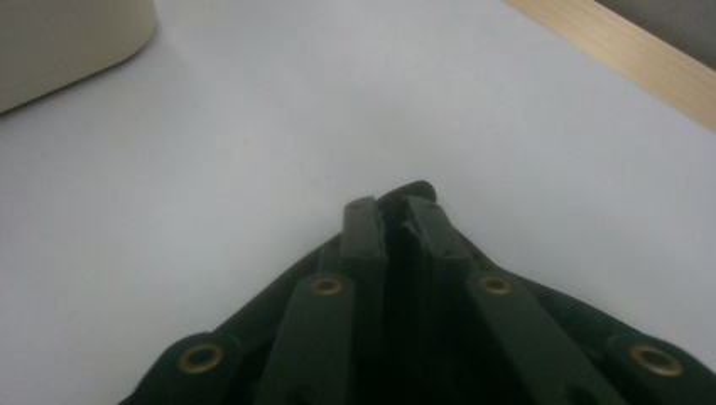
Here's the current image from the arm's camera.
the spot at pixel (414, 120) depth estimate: 153 mm
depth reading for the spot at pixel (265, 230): 122 mm
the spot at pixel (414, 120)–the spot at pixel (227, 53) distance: 85 mm
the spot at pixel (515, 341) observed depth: 55 mm
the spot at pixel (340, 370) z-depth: 50 mm
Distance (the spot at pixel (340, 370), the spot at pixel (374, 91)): 129 mm
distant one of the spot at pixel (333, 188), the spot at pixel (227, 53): The spot at pixel (227, 53)
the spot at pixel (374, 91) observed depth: 158 mm
